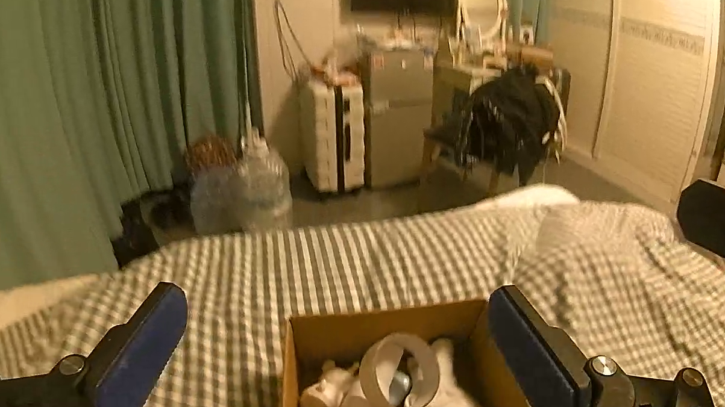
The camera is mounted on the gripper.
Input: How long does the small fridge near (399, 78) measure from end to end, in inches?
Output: ~30 inches.
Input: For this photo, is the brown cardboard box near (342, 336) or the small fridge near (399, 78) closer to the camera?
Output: The brown cardboard box.
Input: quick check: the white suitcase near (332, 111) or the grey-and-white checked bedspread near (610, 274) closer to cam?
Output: The grey-and-white checked bedspread.
